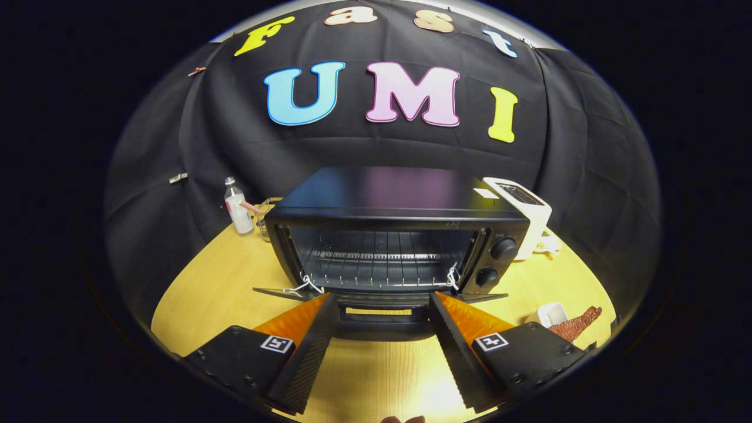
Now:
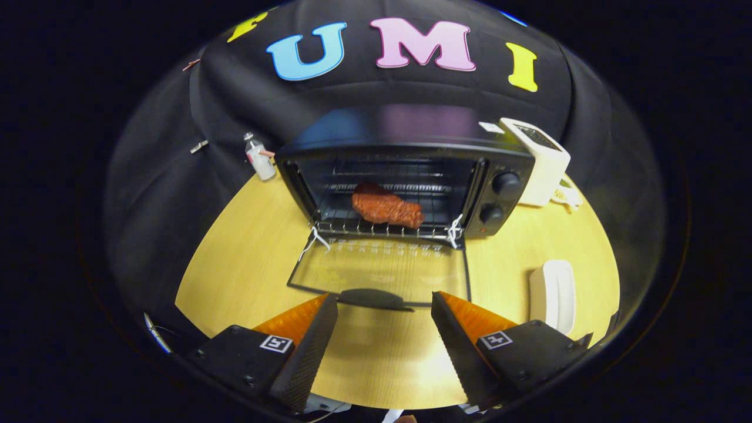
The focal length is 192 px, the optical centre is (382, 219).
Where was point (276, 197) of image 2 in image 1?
[254, 255]
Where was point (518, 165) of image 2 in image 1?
[515, 230]
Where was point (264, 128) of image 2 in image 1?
[245, 175]
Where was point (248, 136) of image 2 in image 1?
[229, 181]
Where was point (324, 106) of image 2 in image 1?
[307, 160]
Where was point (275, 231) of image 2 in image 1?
[255, 292]
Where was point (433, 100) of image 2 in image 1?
[414, 160]
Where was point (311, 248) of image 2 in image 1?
hidden
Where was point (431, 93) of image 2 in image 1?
[413, 153]
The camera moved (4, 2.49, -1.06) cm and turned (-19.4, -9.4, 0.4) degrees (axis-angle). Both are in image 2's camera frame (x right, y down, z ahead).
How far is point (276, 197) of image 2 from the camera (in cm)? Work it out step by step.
Match in image 1: (254, 255)
Lens distortion: too large to triangulate
Depth ~ 48.2 cm
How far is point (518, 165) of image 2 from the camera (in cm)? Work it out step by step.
Match in image 1: (515, 230)
Lens distortion: too large to triangulate
Depth ~ 17.8 cm
